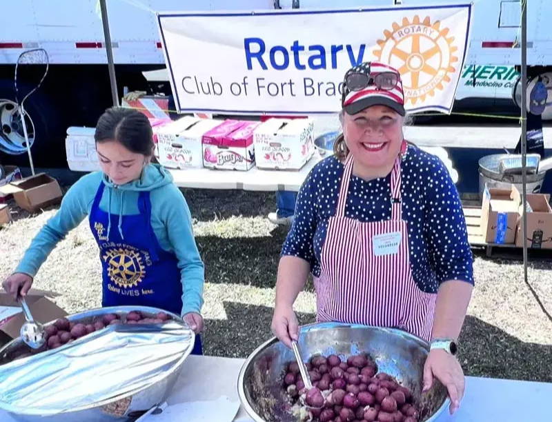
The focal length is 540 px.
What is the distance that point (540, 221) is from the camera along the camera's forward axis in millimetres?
4105

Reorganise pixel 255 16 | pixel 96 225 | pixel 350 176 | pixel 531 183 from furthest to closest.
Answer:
pixel 531 183, pixel 255 16, pixel 96 225, pixel 350 176

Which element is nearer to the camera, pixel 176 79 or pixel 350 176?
pixel 350 176

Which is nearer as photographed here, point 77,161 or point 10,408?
point 10,408

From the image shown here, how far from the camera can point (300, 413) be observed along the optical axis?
1.47 metres

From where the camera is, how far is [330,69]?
3.69m

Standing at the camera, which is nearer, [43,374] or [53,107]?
[43,374]

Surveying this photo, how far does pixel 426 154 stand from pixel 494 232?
9.44 feet

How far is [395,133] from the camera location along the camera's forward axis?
1.51m

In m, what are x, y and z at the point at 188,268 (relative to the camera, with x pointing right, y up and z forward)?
(-0.33, -0.22, 2.04)

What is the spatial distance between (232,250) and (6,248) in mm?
2094

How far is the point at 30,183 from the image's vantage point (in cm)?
585

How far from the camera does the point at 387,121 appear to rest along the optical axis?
4.95ft

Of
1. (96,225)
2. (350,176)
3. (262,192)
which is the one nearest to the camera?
(350,176)

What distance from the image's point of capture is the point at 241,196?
585cm

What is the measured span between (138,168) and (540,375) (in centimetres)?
255

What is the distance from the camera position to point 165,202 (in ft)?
6.61

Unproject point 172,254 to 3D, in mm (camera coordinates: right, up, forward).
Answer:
(-404, -172, 2125)

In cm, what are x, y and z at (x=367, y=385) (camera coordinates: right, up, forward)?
(25, -47, 147)

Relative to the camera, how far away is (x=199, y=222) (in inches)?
206

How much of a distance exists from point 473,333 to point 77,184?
2.63m

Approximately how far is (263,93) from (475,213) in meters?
2.20

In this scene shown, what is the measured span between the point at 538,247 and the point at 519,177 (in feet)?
2.42
